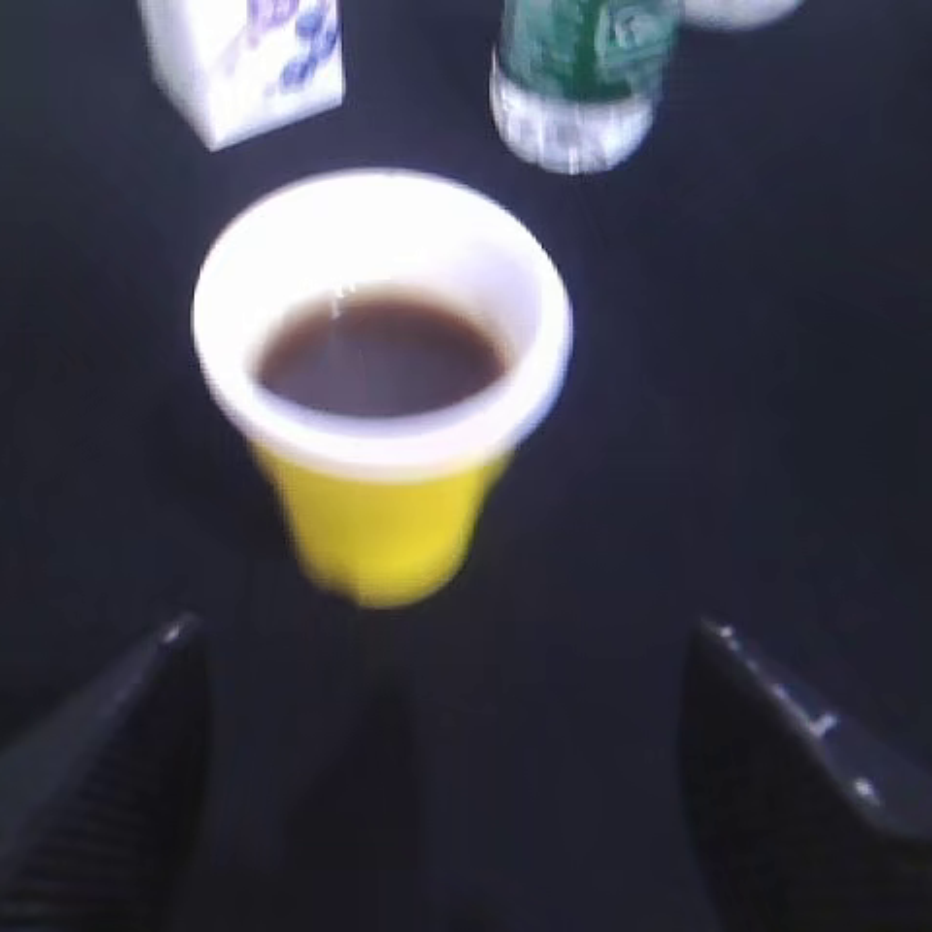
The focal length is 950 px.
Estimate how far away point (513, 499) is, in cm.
25.4
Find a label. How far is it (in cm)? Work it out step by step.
Location: (573, 49)
Opposite edges: (499, 51), (668, 51)
Size in pixels = 668 − 499 = 169 px
True size ≈ 5.4 cm
Depth = focal length × true size / size in pixels = 950 × 5.4 / 169 = 30.4 cm
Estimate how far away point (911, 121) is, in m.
0.34
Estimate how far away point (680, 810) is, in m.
0.21
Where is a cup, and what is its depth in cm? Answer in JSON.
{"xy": [379, 494], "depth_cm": 18.0}
